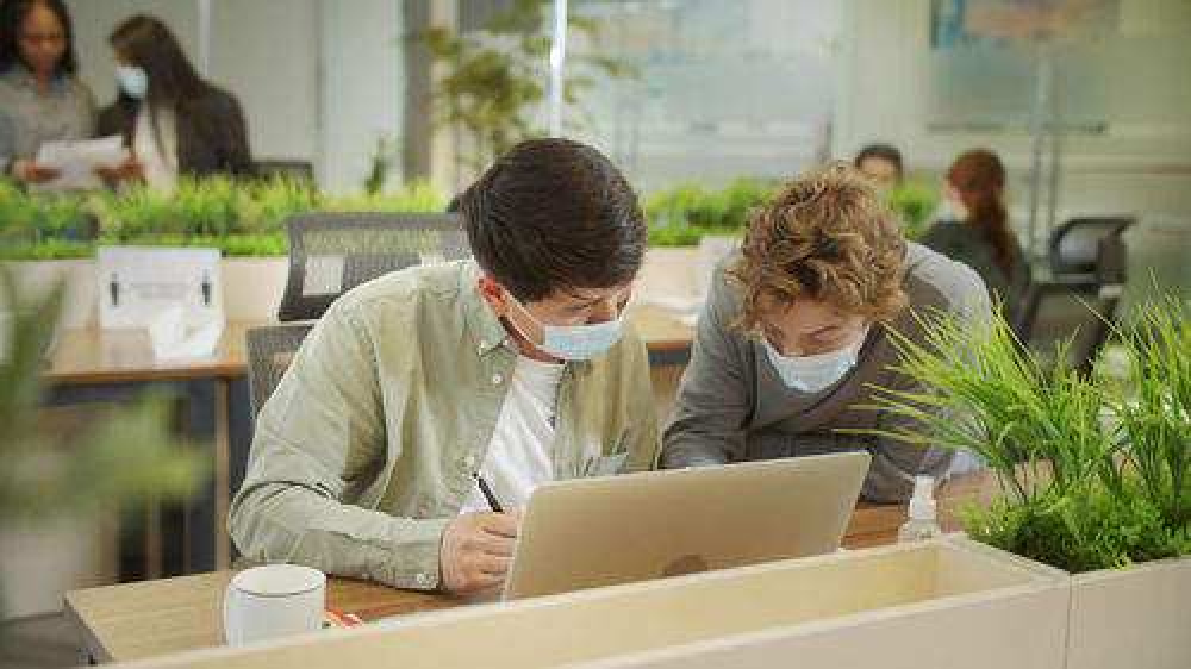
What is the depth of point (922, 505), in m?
1.377
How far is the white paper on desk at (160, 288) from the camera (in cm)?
325.6
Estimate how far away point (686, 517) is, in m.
1.155
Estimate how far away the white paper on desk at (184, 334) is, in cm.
293.9
